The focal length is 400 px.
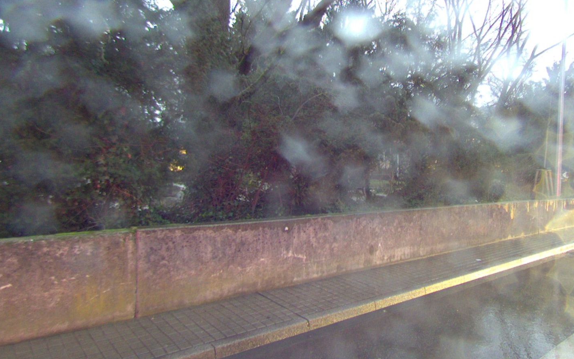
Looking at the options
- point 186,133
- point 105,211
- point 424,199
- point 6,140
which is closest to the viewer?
point 6,140

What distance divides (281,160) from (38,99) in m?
3.33

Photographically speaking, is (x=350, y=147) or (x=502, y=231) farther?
(x=502, y=231)

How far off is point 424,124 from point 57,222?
6.95 meters

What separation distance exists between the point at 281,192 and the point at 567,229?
28.7ft

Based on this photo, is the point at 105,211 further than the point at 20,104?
Yes

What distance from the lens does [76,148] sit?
17.5ft

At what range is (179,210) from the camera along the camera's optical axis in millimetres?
7699

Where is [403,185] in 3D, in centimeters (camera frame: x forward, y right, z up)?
(918, 271, -14)

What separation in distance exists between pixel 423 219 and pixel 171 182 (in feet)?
13.8

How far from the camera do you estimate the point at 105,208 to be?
575cm

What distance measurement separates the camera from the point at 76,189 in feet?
18.2

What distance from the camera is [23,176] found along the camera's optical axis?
4968mm

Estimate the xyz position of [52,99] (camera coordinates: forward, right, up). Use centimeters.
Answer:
(521, -291, 96)

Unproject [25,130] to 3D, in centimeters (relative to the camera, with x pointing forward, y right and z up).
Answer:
(510, -316, 58)

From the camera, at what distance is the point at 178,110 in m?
6.86

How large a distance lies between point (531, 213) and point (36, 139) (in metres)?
10.0

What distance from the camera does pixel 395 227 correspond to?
6271 millimetres

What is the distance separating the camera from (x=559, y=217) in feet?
34.2

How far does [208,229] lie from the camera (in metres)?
6.41

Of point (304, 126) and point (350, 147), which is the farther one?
point (304, 126)

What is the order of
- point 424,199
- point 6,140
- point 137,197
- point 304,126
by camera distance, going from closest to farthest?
point 6,140 < point 304,126 < point 424,199 < point 137,197

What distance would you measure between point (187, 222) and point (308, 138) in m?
2.61
